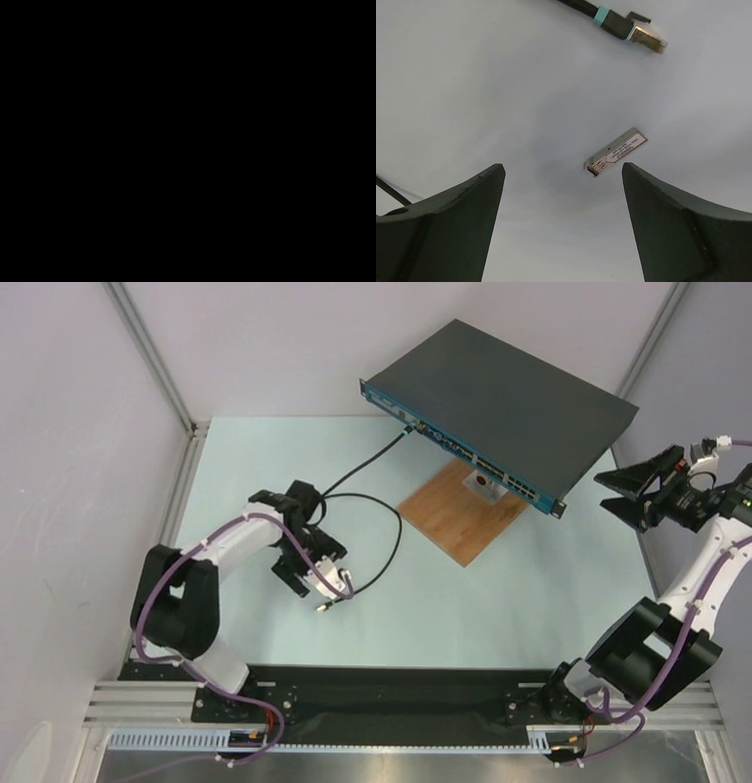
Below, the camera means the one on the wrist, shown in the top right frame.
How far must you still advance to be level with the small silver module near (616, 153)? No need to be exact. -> About 31 millimetres.
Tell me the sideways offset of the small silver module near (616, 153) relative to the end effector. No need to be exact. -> From here, 43 millimetres to the right.
